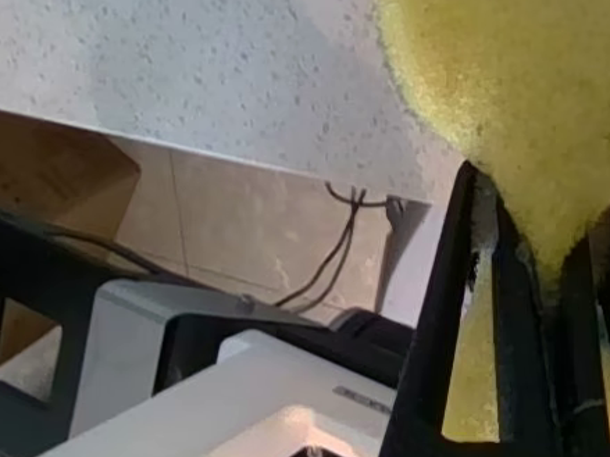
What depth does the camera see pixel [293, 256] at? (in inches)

Roughly 63.7 in.

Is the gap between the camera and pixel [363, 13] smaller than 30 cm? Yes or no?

no

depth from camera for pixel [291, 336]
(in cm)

I'd say 52.1 cm.

